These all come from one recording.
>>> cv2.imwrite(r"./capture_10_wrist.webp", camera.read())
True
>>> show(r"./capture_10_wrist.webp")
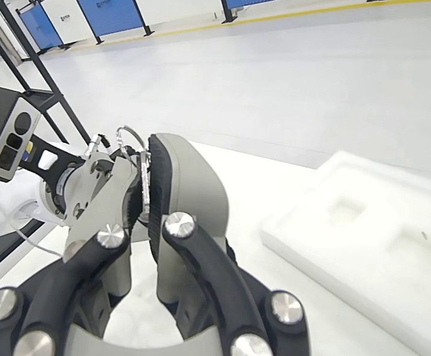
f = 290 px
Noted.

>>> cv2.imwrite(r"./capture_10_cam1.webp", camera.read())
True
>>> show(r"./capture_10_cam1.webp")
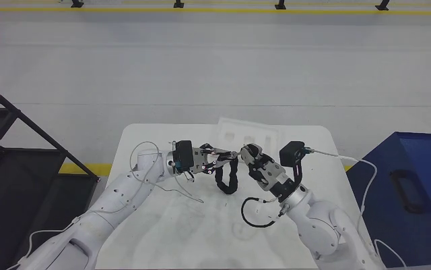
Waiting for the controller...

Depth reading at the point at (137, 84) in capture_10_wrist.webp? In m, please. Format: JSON {"answer_m": 2.887}
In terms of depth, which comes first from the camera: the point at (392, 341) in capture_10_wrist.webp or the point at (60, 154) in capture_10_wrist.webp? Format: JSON {"answer": "point at (60, 154) in capture_10_wrist.webp"}
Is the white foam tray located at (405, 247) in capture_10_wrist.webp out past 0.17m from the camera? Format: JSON {"answer": true}
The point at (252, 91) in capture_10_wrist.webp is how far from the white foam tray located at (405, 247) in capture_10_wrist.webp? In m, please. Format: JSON {"answer_m": 1.812}
